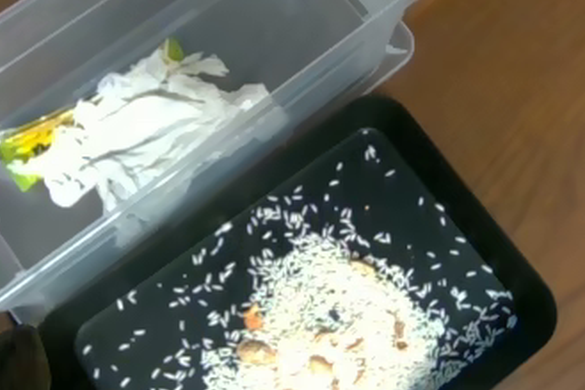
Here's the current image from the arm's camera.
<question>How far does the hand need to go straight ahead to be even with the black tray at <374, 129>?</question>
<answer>0.312 metres</answer>
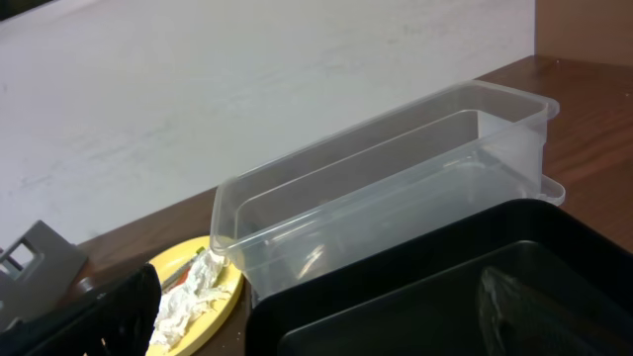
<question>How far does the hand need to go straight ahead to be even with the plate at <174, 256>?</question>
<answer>0.279 metres</answer>
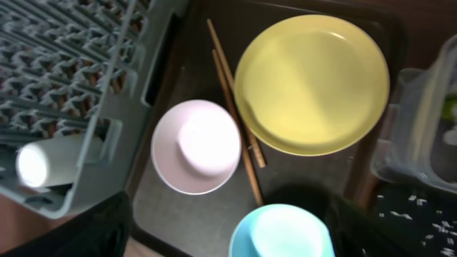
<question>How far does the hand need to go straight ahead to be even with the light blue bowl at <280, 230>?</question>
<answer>0.143 metres</answer>
